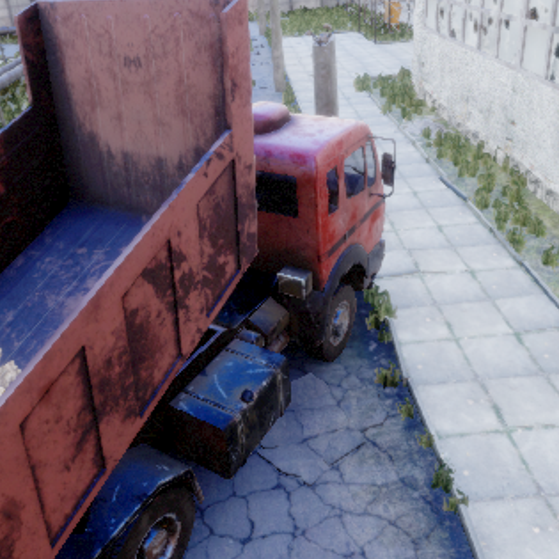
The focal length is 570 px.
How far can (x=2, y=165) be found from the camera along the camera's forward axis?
21.4 feet

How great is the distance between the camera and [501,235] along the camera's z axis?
1247 centimetres

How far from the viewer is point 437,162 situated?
1664cm

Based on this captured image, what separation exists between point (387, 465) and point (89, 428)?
4.46 metres

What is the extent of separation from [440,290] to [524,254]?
7.50 feet

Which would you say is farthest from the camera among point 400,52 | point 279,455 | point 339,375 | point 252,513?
point 400,52

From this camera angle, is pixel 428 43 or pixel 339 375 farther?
pixel 428 43

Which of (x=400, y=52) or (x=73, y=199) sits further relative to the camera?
(x=400, y=52)

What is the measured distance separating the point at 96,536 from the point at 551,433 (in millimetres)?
5953

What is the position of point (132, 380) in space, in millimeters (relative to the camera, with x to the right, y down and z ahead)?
(-1267, 832, 4912)

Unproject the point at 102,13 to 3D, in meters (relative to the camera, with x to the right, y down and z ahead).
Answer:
(-1.97, -2.95, 5.88)

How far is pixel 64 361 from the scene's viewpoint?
4.19 meters

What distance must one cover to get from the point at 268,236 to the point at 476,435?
3912 mm

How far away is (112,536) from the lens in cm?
545

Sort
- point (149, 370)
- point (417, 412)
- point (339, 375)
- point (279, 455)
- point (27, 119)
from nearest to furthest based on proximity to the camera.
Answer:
point (149, 370)
point (27, 119)
point (279, 455)
point (417, 412)
point (339, 375)

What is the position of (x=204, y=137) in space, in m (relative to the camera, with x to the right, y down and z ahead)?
(-0.80, -1.53, 5.88)

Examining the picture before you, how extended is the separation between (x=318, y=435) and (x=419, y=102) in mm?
16782

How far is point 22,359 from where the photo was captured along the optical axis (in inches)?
233

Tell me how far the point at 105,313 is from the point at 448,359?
6.52m

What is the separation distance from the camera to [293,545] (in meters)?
6.95

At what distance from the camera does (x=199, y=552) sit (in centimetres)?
693

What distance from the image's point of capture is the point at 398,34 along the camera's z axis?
3445cm

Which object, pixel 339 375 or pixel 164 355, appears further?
pixel 339 375
